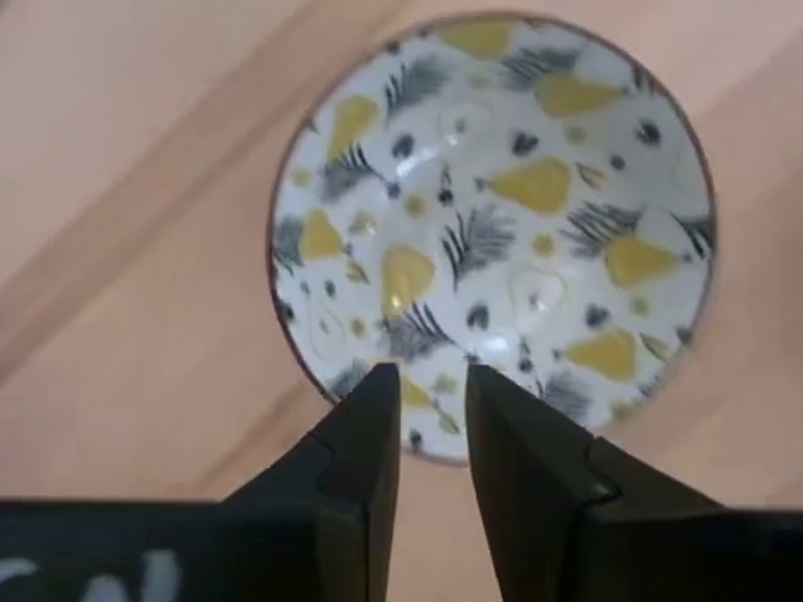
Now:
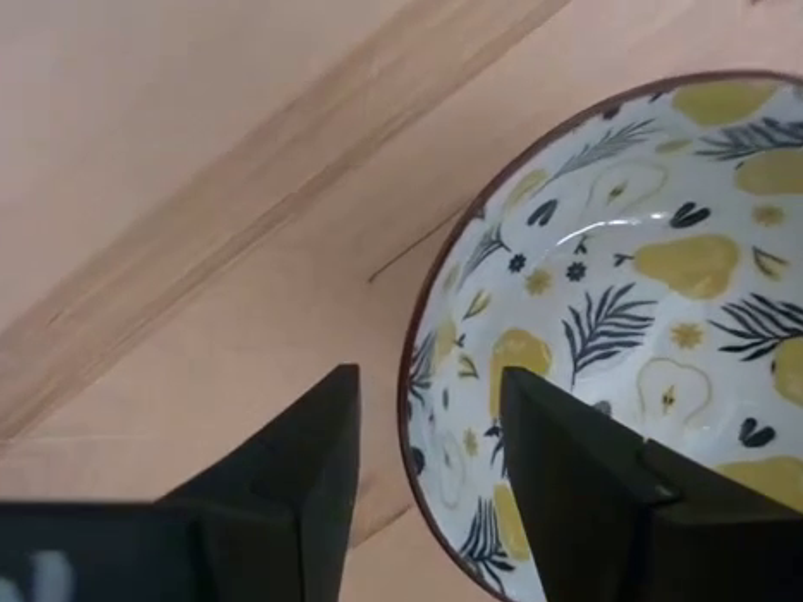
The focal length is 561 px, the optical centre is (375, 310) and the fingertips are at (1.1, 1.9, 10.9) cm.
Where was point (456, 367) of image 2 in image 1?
[344, 269]
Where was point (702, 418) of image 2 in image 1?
[559, 312]
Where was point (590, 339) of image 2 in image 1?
[466, 254]
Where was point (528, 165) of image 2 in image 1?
[344, 92]
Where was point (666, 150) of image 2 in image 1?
[479, 87]
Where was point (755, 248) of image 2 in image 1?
[578, 165]
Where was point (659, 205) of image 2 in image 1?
[498, 137]
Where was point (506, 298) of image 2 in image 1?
[388, 220]
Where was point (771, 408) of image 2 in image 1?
[605, 294]
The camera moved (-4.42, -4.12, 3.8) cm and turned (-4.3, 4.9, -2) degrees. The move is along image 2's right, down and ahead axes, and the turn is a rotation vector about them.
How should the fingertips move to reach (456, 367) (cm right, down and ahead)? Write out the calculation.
Same point in image 1: (344, 269)
Lens distortion: small
With the camera's turn undone = (344, 269) rotated by (4.3, -4.9, 2) degrees = (297, 224)
Disparity in x = 297 - 456 = -159 px
Pixels from centre = 297 - 375 = -78 px
Depth = (focal length × move right - pixels from centre × move ahead) / disparity = (561 × (-4.42) - (-78) × 3.8) / (-159) = (-2479.62 - (-296.4)) / (-159) = -2183.22 / (-159) = 13.7 cm
Right of the camera = (x - centre x) × depth / focal length = (456 - 375) × 13.7 / 561 = 2.0 cm
Down from the camera = (y - centre y) × depth / focal length = (367 - 310) × 13.7 / 561 = 1.4 cm
From the fingertips = (right, down, depth) - fingertips = (2.0, 1.4, 13.7) - (1.1, 1.9, 10.9) = (0.9, -0.5, 2.8) cm
Between the fingers? no
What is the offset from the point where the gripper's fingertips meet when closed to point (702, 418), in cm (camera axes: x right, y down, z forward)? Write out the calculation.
Same point in image 1: (559, 312)
Lens distortion: small
With the camera's turn undone = (559, 312) rotated by (4.3, -4.9, 2) degrees = (508, 276)
Disparity in x = 508 - 702 = -194 px
Pixels from centre = 508 - 375 = 133 px
Depth = (focal length × move right - pixels from centre × move ahead) / disparity = (561 × (-4.42) - 133 × 3.8) / (-194) = (-2479.62 - 505.4) / (-194) = -2985.02 / (-194) = 15.4 cm
Right of the camera = (x - centre x) × depth / focal length = (702 - 375) × 15.4 / 561 = 9.0 cm
Down from the camera = (y - centre y) × depth / focal length = (418 - 310) × 15.4 / 561 = 3.0 cm
From the fingertips = (right, down, depth) - fingertips = (9.0, 3.0, 15.4) - (1.1, 1.9, 10.9) = (7.9, 1.1, 4.5) cm
Between the fingers? no
